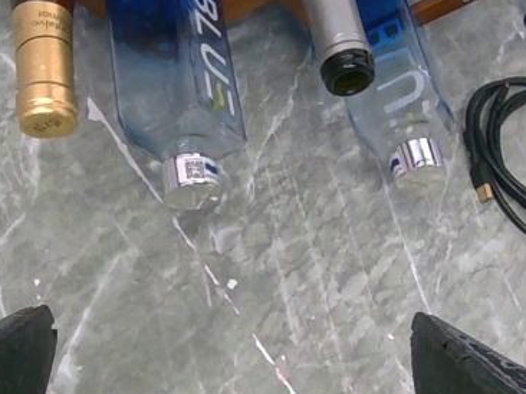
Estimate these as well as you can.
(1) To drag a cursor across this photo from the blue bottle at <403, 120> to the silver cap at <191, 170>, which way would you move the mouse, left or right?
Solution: left
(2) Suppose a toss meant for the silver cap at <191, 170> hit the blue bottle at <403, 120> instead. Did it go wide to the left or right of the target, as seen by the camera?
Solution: right
